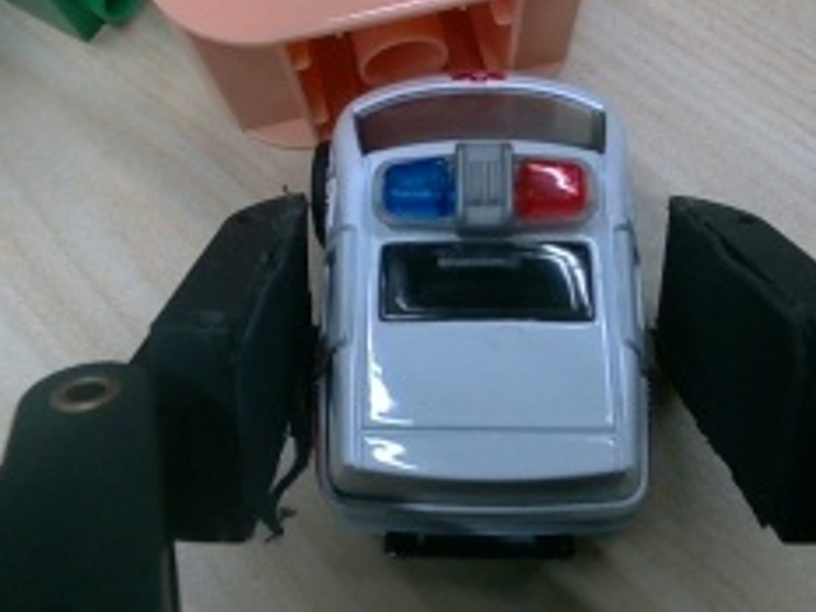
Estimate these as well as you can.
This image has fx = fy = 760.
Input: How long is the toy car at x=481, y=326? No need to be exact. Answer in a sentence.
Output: It measures roughly 0.05 m.
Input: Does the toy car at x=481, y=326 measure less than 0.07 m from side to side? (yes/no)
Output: yes
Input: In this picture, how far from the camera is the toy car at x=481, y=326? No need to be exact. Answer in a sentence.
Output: The depth is 0.08 m.
